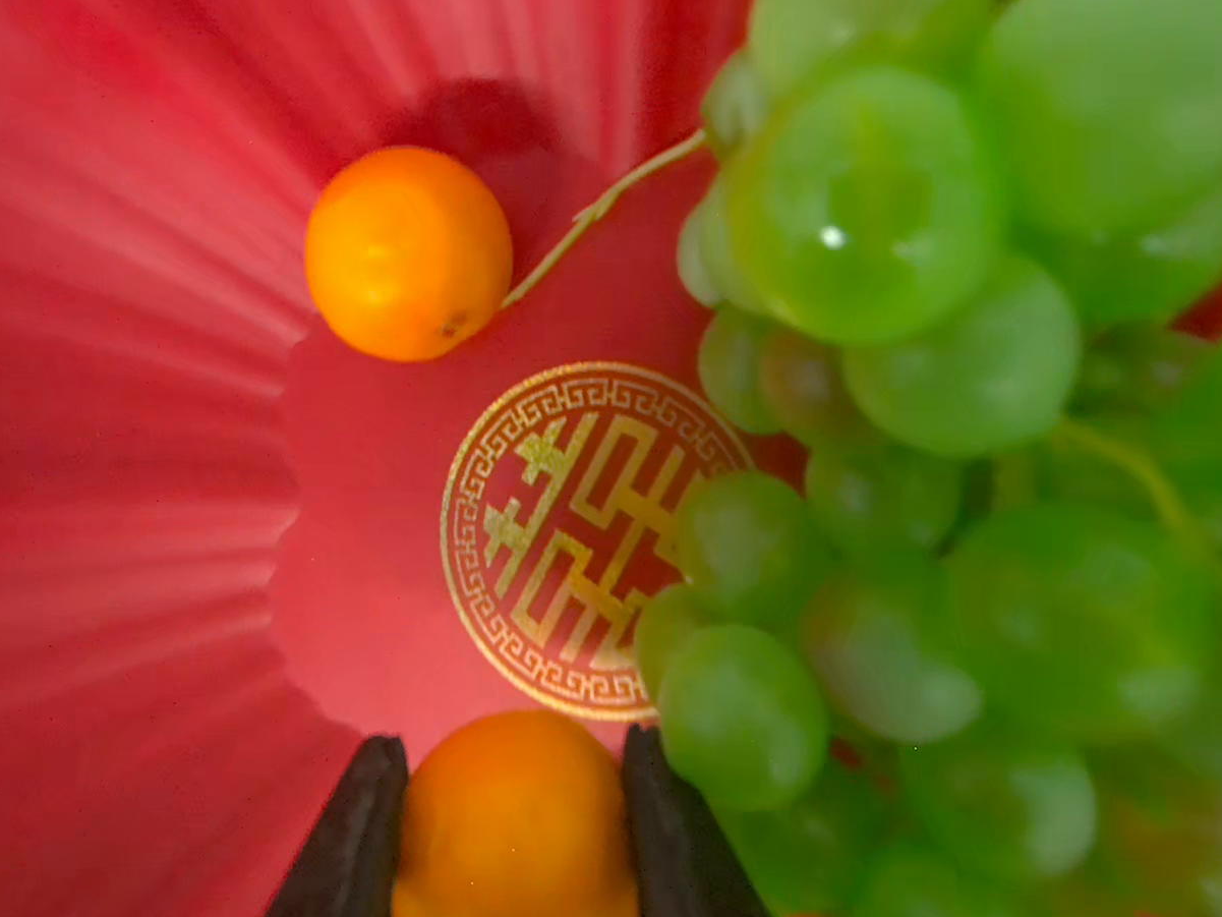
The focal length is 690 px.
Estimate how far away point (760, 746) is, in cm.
7.3
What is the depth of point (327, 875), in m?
0.068
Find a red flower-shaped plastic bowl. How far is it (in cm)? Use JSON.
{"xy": [140, 535], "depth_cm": 12.2}
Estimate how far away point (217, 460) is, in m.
0.127
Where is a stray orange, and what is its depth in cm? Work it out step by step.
Position in the image: (405, 230)
Edges: (318, 311), (493, 194)
Size in the image = √((493 − 318)² + (311 − 194)²) = 211 px
Physical size ≈ 3.2 cm
Distance from the camera = focal length × physical size / size in the image = 690 × 3.2 / 211 = 10.5 cm
